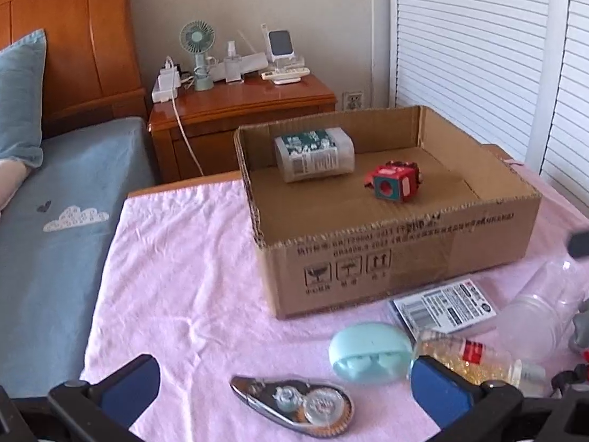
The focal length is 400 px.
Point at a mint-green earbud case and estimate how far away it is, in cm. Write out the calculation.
Pixel: (367, 353)
Edge pixels: (328, 353), (413, 353)
Size in the image = 413 − 328 = 85 px
Actual size ≈ 6.0 cm
Depth = focal length × actual size ÷ size in the image = 400 × 6.0 ÷ 85 = 28.2 cm
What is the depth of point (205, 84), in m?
1.045
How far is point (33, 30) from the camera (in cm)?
81.8
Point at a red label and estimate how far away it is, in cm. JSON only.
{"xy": [477, 355], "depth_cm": 22.4}
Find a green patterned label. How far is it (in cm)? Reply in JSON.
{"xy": [314, 152], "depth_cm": 42.9}
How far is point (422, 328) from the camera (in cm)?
28.9
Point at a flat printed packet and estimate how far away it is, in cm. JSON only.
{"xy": [443, 309], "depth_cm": 30.0}
